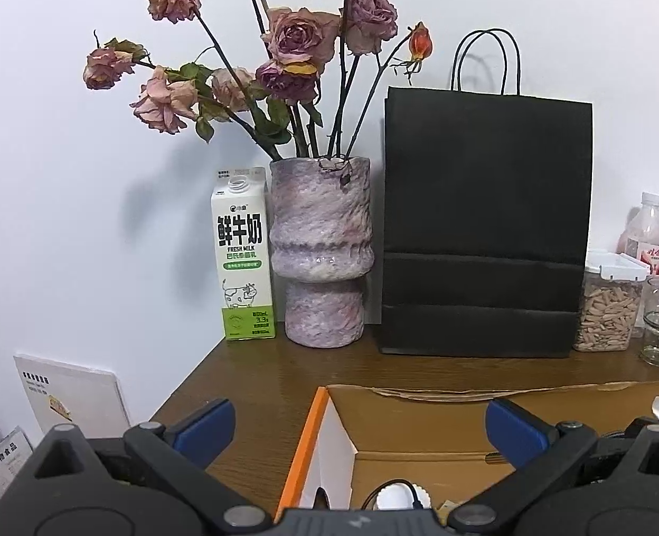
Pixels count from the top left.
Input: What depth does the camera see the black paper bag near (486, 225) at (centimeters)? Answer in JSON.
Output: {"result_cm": 43.3}
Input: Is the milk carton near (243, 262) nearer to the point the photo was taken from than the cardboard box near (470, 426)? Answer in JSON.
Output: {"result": false}
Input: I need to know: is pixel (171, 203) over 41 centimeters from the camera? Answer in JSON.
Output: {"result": true}
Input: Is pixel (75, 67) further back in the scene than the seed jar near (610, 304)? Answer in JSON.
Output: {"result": true}
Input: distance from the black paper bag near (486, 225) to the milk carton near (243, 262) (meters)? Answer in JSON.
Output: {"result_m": 0.309}
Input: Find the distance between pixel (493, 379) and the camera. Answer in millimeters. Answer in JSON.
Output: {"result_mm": 413}
